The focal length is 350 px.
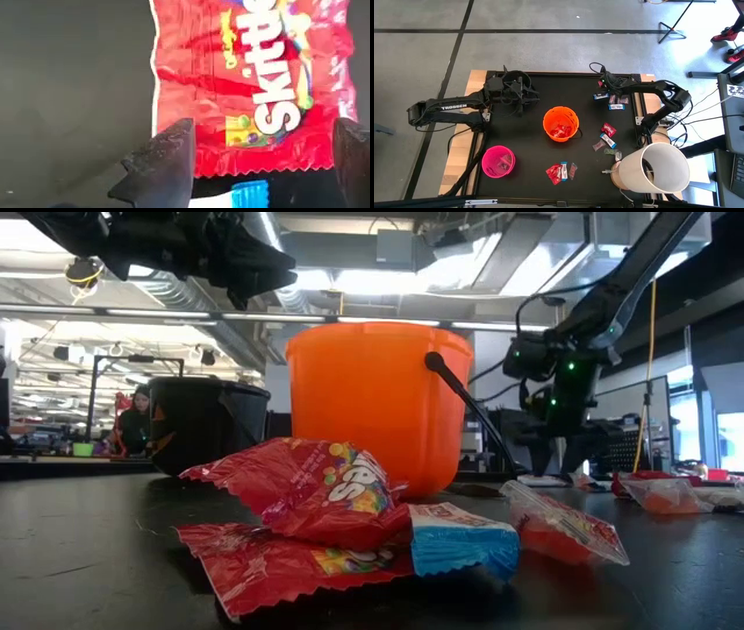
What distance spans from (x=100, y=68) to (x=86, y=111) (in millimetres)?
16

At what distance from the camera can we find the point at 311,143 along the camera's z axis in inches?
4.44

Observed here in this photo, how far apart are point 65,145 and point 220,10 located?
7.2cm

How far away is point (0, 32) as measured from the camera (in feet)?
0.44

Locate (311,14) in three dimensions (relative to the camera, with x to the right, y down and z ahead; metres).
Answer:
(0.044, -0.031, 0.114)

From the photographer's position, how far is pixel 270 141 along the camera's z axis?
114 millimetres

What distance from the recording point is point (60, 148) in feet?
0.42

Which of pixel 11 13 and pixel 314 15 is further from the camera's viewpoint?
pixel 11 13

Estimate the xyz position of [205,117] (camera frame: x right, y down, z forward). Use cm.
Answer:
(0.7, 0.4, 11.6)

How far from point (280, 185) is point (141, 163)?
63 mm

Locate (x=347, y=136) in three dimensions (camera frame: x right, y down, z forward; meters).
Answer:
(0.045, 0.009, 0.091)

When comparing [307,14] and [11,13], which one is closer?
[307,14]

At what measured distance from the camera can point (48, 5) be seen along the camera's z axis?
5.24 inches

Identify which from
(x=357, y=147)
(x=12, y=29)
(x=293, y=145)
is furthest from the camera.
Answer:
(x=12, y=29)

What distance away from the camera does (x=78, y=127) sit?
12.8cm

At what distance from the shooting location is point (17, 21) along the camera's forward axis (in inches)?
5.26

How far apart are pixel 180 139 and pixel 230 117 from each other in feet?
0.11

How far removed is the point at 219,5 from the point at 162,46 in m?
0.03

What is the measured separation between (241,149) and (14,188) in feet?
0.26

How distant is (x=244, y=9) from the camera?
116 millimetres

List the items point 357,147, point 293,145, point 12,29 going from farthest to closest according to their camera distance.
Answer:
1. point 12,29
2. point 293,145
3. point 357,147

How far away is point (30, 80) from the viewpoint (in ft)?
0.43

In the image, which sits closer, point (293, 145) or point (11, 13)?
point (293, 145)
